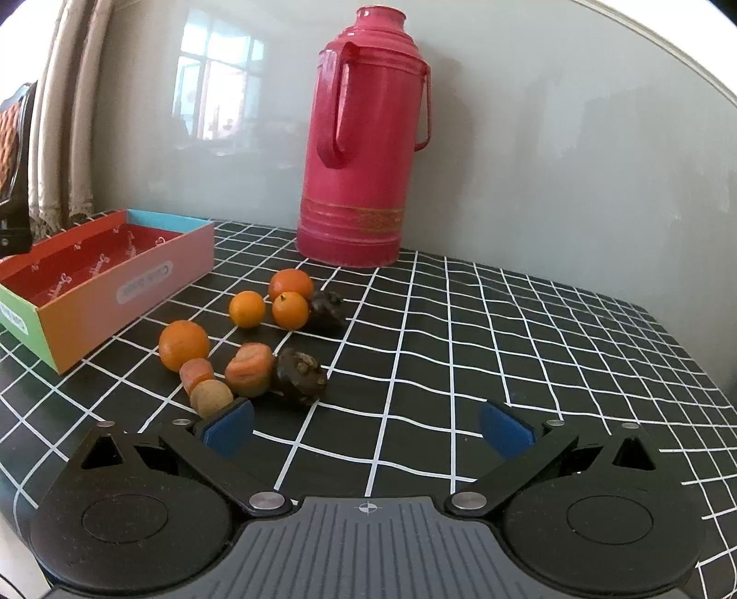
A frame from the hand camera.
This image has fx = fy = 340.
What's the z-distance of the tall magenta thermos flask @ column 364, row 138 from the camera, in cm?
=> 36.7 centimetres.
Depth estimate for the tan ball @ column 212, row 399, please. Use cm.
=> 18.1 centimetres.
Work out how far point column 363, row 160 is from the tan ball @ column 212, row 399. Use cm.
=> 32.0 centimetres.
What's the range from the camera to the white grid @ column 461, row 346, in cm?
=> 31.2 centimetres.
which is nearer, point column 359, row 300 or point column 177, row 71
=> Point column 359, row 300.
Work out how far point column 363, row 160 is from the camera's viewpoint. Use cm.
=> 38.2 centimetres.
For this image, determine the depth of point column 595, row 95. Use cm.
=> 39.3 centimetres.
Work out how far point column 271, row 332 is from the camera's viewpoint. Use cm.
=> 28.6 centimetres.
